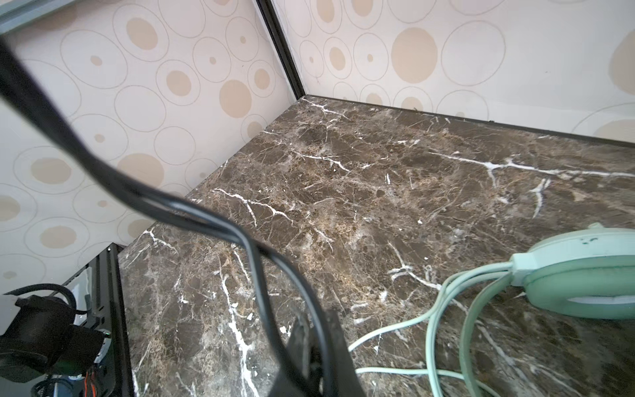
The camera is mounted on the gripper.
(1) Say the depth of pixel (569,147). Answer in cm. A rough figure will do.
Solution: About 33 cm
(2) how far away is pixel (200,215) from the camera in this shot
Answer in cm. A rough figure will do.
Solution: About 8 cm
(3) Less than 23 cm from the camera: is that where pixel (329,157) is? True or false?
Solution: False
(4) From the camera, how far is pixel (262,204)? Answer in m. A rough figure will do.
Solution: About 0.50 m
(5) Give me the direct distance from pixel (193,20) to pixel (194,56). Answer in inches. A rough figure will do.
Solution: About 3 in
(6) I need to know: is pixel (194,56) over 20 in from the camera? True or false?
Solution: True
